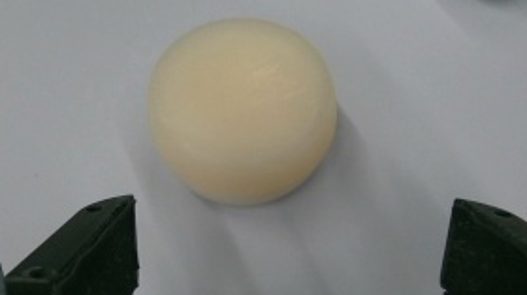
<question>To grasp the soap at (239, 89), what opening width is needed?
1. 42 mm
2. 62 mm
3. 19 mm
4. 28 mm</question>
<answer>2</answer>
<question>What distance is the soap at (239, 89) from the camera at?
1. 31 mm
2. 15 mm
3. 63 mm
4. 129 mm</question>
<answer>4</answer>
